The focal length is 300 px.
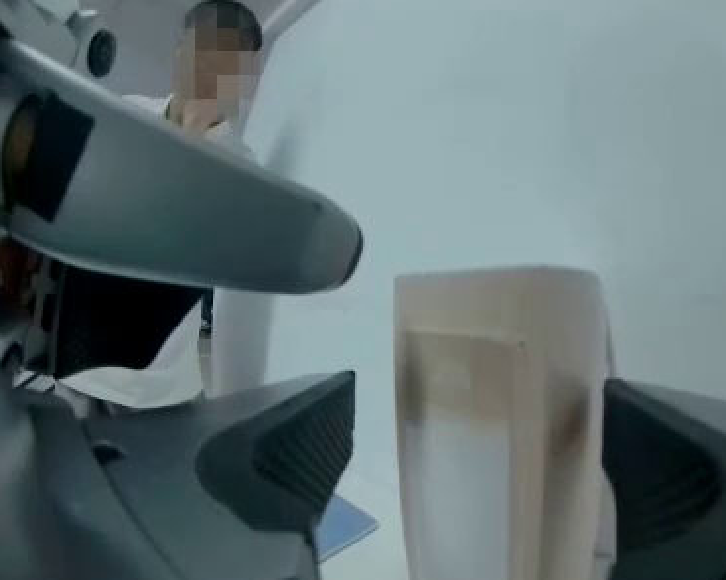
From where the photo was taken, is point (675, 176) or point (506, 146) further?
point (506, 146)

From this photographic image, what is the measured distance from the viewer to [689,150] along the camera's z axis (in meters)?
0.154

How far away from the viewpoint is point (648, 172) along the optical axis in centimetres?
19.2

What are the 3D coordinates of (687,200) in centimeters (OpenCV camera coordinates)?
(30.4, -7.6, 16.3)

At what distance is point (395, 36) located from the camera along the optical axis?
509 millimetres

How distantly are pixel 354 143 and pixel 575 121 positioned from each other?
0.421 m

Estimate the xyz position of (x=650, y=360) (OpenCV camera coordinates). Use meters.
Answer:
(0.262, 0.084, 0.199)

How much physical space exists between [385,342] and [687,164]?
1.499 feet

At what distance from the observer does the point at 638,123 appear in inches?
7.58

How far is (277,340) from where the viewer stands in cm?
72.6

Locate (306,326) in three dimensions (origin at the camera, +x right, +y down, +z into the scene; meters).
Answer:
(-0.112, 0.073, 0.632)

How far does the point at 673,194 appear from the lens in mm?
173

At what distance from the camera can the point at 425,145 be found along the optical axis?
423mm

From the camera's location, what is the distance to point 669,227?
18.0cm

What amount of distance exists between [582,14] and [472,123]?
9.33 inches

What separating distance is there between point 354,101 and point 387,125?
155mm

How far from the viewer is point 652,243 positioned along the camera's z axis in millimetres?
195

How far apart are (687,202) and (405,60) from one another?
54.4 cm

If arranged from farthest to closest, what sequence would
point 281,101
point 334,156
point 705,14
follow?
point 281,101 → point 334,156 → point 705,14

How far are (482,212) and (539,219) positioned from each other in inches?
3.08

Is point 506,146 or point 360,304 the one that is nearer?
point 506,146

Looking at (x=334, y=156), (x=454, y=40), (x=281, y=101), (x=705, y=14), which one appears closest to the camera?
(x=705, y=14)
